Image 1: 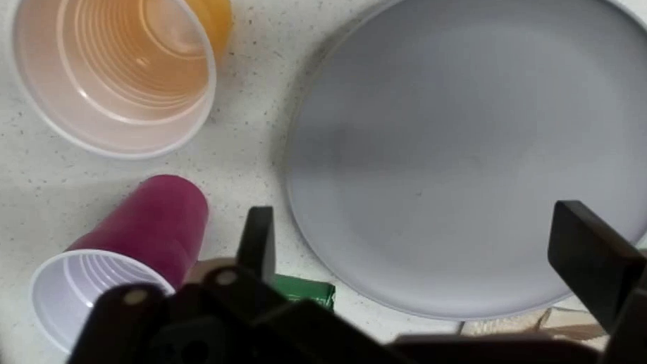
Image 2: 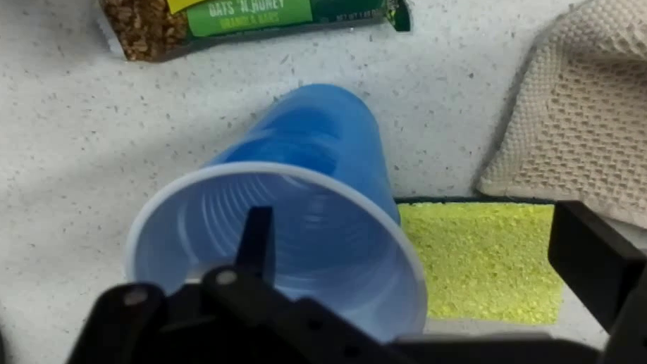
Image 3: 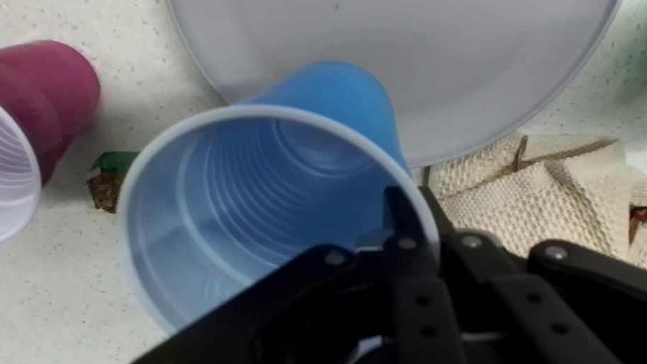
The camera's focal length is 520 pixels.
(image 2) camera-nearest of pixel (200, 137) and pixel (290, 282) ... pixel (290, 282)
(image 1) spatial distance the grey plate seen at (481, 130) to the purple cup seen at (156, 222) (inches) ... 8.7
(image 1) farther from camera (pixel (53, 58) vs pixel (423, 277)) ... pixel (423, 277)
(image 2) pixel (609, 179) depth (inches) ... 9.6
